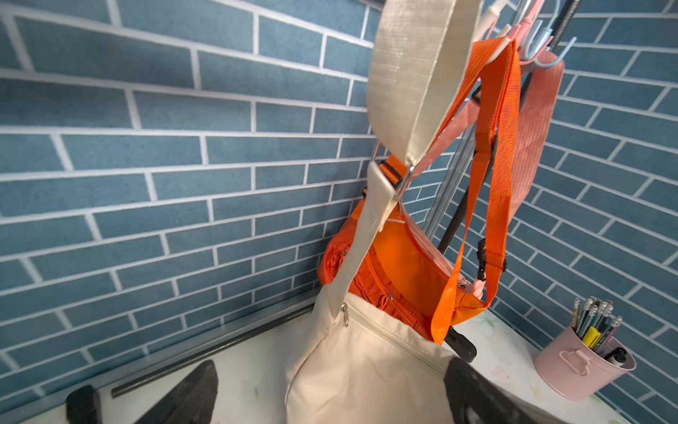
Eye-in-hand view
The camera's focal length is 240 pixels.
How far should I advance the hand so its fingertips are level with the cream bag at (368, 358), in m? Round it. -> ~0.13m
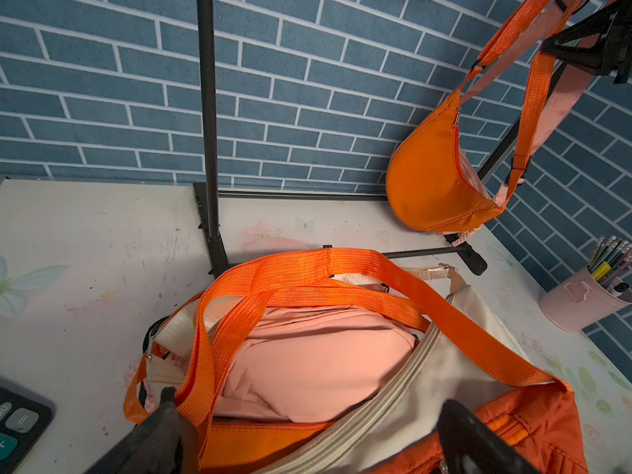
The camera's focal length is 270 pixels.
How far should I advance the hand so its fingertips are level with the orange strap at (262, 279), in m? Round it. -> ~0.17m
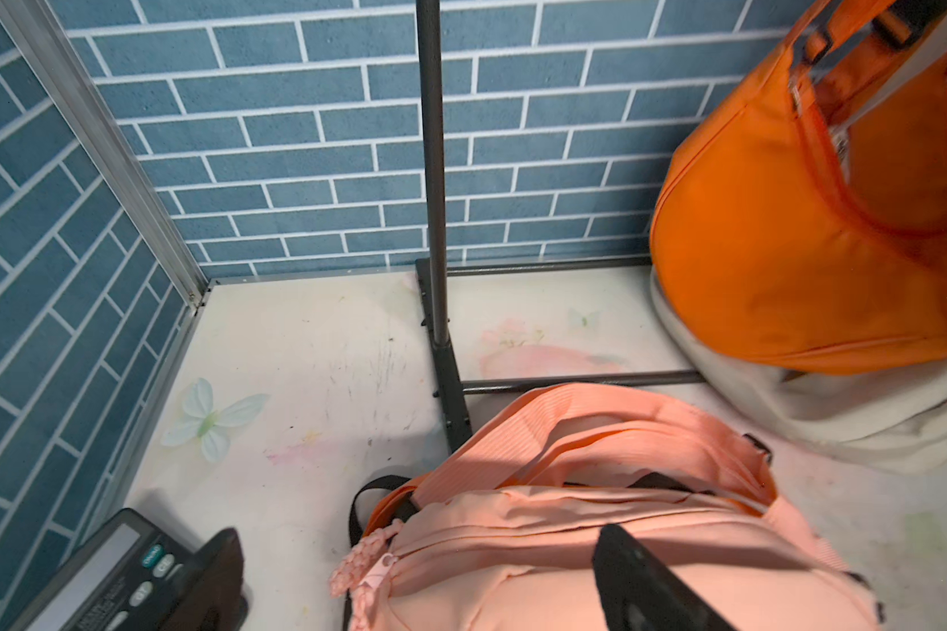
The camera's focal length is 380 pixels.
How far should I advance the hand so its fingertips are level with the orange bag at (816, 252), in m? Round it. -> ~0.27m
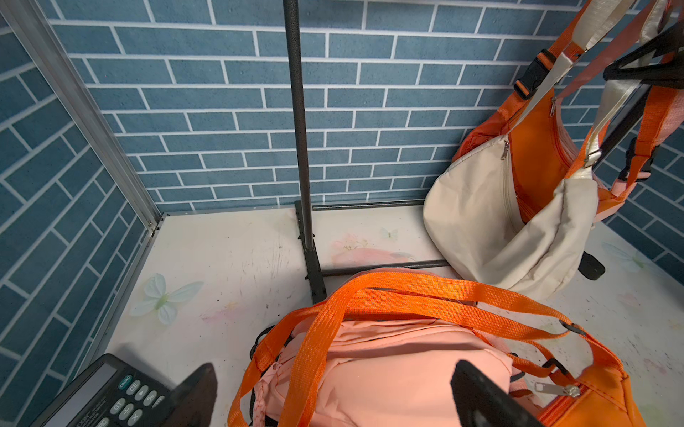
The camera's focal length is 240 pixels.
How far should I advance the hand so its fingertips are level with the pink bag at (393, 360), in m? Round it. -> ~0.10m
